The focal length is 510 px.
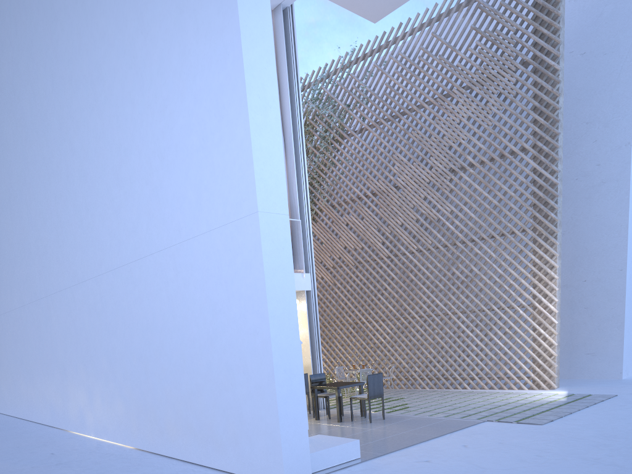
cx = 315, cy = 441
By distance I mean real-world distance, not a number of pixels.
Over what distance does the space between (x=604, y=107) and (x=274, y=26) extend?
11.7 ft

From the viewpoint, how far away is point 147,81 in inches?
115

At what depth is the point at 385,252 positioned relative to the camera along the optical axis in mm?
6446

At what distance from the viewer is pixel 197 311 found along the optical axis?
303cm

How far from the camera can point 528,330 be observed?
5.48 metres

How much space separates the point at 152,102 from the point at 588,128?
4992 millimetres

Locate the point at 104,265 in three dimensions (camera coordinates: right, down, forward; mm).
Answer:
(-1618, -1343, 3886)

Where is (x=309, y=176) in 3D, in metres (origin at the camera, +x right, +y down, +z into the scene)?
(-0.09, -3.63, 6.97)

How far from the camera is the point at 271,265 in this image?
2516 mm

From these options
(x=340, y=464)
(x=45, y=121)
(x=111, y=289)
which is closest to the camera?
(x=340, y=464)

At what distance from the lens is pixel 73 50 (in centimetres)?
355

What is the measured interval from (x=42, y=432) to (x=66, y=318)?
144 cm

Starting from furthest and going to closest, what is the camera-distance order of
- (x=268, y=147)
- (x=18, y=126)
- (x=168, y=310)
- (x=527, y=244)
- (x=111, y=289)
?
(x=527, y=244) > (x=18, y=126) > (x=111, y=289) > (x=168, y=310) > (x=268, y=147)

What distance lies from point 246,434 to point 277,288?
831 millimetres

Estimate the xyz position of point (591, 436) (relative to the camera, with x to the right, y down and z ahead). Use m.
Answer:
(1.78, -0.03, 3.28)

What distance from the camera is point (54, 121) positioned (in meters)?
4.06

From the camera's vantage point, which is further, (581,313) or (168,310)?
(581,313)

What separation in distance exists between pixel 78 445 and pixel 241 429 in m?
2.36

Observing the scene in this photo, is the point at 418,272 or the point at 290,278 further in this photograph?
the point at 418,272

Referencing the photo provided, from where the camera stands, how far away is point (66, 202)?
4203mm

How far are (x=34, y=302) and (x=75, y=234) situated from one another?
1.61 m

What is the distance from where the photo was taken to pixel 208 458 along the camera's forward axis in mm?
3276

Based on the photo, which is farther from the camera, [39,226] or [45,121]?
[39,226]
